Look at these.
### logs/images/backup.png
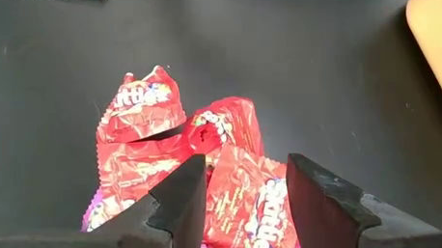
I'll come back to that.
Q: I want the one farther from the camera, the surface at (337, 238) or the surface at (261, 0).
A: The surface at (261, 0).
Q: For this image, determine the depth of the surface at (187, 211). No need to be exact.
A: 3 in.
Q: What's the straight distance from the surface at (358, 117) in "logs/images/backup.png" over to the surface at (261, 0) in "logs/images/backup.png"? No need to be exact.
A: 6 in.
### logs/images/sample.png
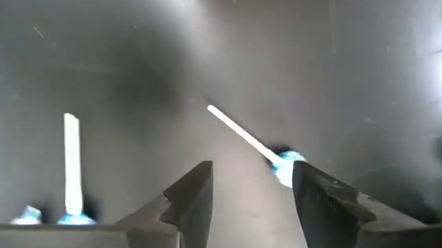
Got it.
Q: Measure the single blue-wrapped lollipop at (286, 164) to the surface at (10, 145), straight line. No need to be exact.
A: 6 in.
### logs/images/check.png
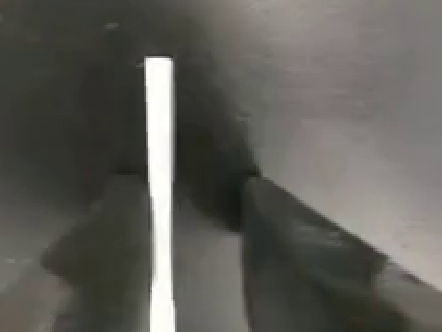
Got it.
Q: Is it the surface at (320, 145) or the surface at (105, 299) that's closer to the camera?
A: The surface at (105, 299).
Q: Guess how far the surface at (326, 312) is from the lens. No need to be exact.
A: 3 in.
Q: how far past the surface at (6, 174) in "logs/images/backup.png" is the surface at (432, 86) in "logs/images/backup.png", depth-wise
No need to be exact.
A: 3 in.
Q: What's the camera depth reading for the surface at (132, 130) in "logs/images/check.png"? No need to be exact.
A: 4 in.
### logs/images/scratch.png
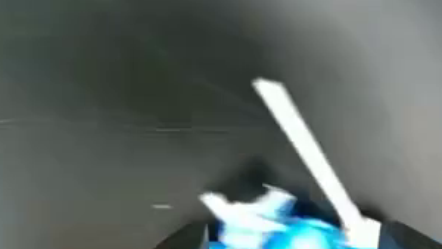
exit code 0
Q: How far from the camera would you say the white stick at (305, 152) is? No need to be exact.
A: 5 in.
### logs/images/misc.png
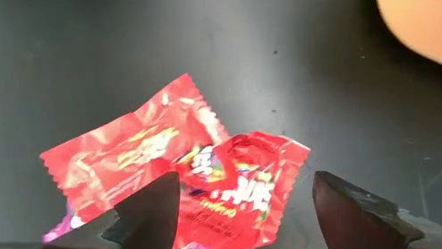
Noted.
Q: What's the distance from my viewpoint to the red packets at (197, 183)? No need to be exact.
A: 6 in.
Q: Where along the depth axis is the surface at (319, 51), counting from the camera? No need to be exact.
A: 7 in.
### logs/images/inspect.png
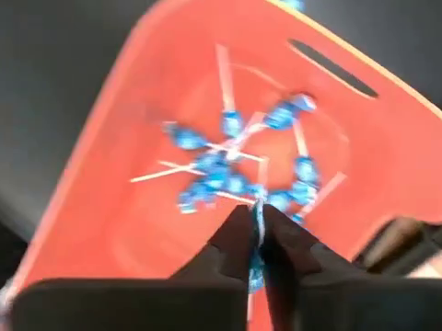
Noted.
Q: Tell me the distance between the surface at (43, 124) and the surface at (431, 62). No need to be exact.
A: 14 in.
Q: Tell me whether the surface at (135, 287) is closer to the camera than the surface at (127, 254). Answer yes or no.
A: Yes.
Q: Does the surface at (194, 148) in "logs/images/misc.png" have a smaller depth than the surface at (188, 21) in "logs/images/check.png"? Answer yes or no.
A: No.
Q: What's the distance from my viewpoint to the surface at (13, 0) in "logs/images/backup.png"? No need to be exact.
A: 11 in.
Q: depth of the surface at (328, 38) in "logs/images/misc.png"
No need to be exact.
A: 7 in.
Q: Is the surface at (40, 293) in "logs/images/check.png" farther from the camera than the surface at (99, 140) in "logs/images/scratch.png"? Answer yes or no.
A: No.
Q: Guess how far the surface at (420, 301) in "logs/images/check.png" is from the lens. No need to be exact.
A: 3 in.
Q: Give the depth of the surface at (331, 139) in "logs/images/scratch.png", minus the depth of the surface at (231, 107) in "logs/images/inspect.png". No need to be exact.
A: -5 in.
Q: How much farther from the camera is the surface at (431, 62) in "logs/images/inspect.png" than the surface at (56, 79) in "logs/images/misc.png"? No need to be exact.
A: 3 in.
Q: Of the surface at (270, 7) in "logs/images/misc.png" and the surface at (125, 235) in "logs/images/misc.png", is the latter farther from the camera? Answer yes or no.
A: No.
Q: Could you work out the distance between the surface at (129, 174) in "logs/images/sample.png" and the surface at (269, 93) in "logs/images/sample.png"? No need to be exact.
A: 3 in.
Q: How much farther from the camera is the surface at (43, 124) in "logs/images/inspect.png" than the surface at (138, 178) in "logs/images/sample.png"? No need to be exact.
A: 6 in.
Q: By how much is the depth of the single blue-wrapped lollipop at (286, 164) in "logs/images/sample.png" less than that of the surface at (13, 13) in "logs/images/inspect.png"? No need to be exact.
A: 4 in.
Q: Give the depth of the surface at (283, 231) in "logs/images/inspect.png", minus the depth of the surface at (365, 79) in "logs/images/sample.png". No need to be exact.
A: -3 in.
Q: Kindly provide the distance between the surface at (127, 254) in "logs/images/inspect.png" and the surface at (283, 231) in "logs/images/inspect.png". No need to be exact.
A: 10 in.
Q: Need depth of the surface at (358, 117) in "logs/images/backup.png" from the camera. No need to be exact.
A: 11 in.
